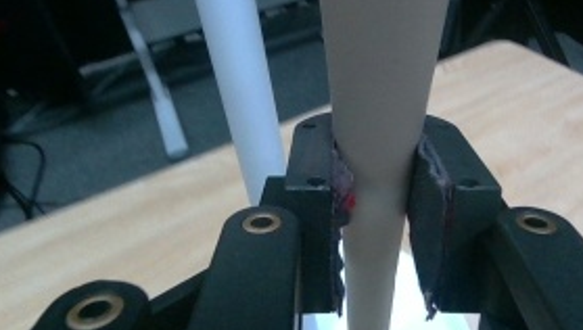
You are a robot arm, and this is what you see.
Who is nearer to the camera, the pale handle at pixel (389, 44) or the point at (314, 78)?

the pale handle at pixel (389, 44)

